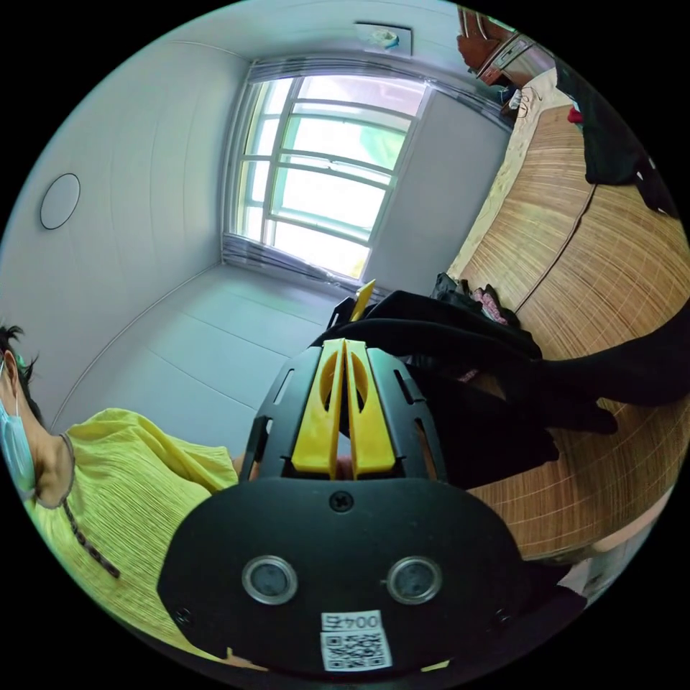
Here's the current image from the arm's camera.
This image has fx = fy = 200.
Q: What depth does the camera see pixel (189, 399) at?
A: 1231 mm
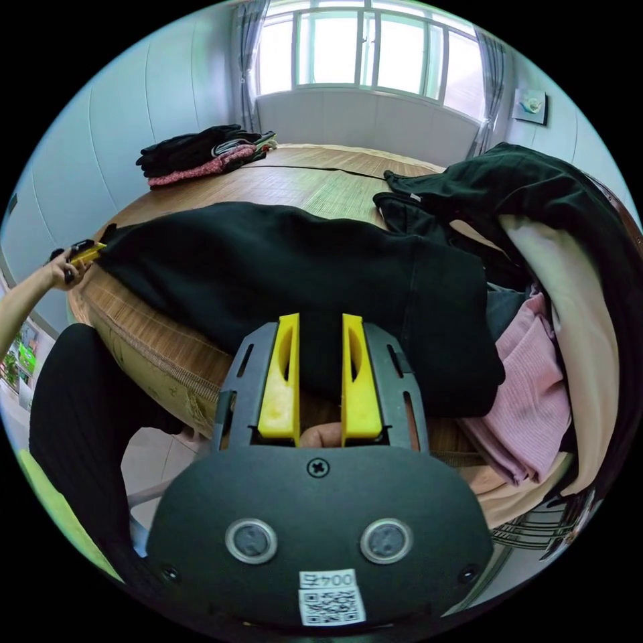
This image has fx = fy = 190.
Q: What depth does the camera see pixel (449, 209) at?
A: 312 mm
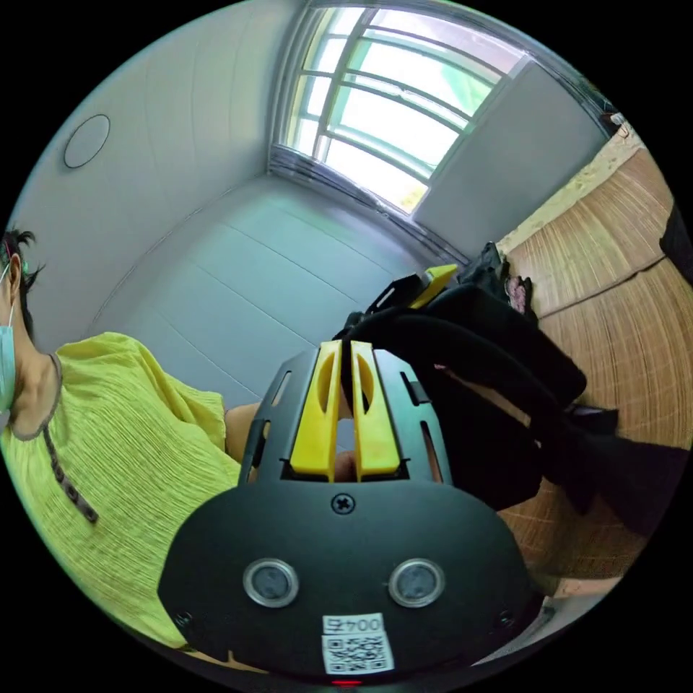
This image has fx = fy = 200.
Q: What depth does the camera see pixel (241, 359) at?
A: 1414 mm
